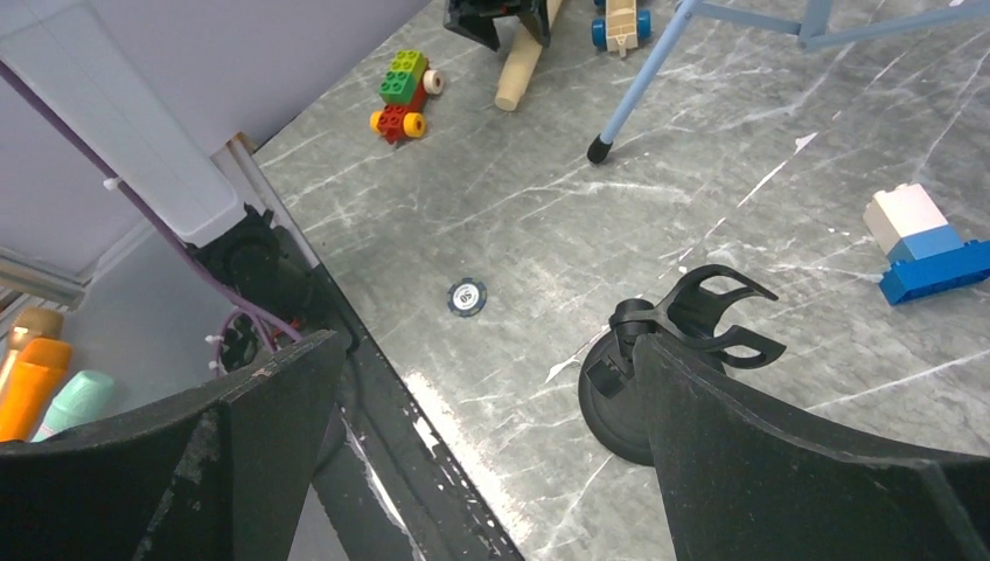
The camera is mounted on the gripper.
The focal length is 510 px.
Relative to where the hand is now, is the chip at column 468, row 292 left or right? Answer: It's left for the chip at column 468, row 292.
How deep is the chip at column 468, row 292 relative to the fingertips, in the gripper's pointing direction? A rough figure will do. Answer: Close to 0.22 meters.
